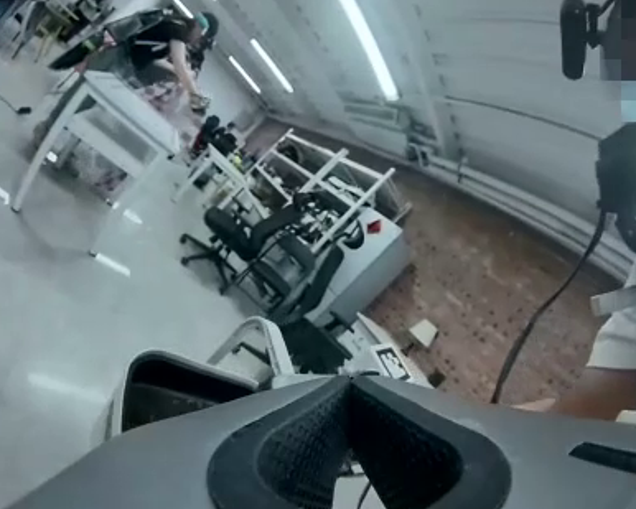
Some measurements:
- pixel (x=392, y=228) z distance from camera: 2.10 m
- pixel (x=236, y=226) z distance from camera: 2.11 m
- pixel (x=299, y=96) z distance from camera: 4.66 m
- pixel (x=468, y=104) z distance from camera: 1.90 m
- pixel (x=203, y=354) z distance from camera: 1.31 m
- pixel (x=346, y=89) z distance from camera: 3.38 m
